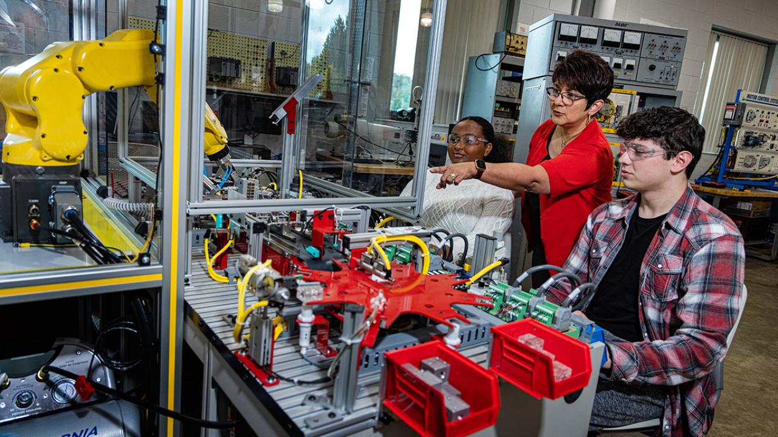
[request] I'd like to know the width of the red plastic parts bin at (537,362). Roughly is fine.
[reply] Roughly 0.1m
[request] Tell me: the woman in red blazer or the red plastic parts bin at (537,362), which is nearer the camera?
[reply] The red plastic parts bin
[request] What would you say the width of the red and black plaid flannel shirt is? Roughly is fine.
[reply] Roughly 0.6m
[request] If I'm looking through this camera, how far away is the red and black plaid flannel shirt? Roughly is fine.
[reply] Roughly 1.4m
